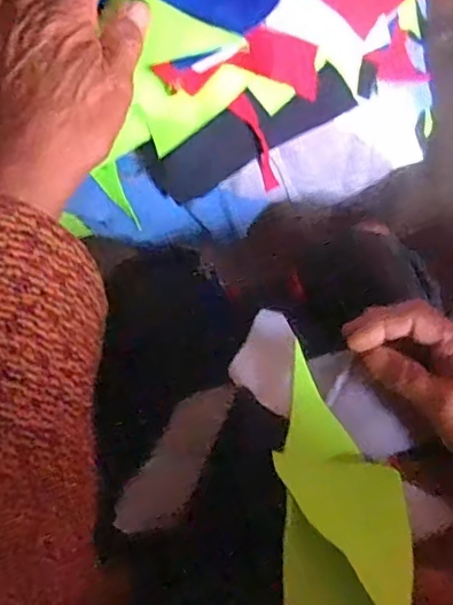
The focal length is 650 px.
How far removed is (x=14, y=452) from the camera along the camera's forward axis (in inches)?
10.36

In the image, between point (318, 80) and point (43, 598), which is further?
point (318, 80)

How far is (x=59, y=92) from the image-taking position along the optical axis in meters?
0.308

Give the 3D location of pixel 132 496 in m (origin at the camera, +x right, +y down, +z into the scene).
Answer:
(-0.057, 0.118, 0.393)

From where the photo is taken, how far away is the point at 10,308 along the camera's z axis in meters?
0.275

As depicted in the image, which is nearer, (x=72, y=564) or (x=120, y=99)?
(x=72, y=564)

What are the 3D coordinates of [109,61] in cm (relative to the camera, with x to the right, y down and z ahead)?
(-5.7, -11.8, 33.1)

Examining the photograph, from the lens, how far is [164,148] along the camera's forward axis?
42.8 centimetres

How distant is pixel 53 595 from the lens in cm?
25.5

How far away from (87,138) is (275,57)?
0.465ft

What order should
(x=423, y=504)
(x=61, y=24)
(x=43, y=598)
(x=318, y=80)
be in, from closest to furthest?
(x=43, y=598)
(x=61, y=24)
(x=423, y=504)
(x=318, y=80)

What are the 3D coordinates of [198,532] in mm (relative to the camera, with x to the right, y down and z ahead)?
(-17, 140, 391)

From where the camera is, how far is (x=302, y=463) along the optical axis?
353mm

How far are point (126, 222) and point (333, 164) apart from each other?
160mm

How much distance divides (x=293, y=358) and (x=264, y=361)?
2.0 centimetres

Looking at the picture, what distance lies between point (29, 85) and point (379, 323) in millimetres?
228

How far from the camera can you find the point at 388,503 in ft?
1.131

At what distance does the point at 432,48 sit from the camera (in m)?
0.990

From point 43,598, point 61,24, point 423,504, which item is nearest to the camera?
point 43,598

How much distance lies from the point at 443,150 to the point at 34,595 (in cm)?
90.4

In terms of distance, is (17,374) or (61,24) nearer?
(17,374)

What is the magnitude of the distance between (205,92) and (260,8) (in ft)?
0.193

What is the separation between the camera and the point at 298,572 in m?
0.311
